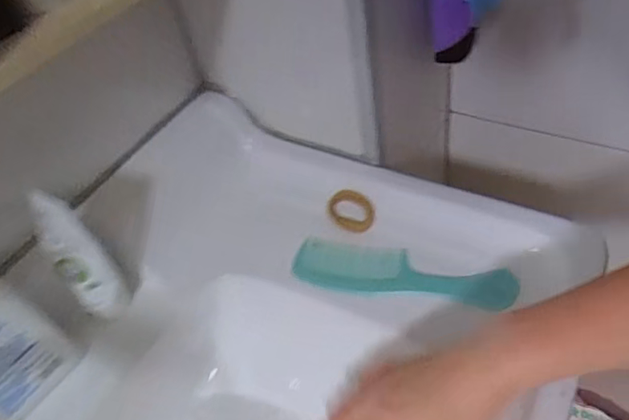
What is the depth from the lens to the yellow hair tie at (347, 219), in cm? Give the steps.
Edges: (327, 211), (375, 211)
Actual span across the view ≈ 5.2 cm
Span in the image = 375 − 327 = 48 px
Focal length ≈ 530 px
Depth = focal length × actual span ÷ span in the image = 530 × 5.2 ÷ 48 = 57.4 cm
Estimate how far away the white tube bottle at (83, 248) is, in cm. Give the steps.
Edges: (30, 191), (120, 313)
Actual span across the view ≈ 13.1 cm
Span in the image = √((120 − 30)² + (313 − 191)²) = 152 px
Depth = focal length × actual span ÷ span in the image = 530 × 13.1 ÷ 152 = 45.7 cm
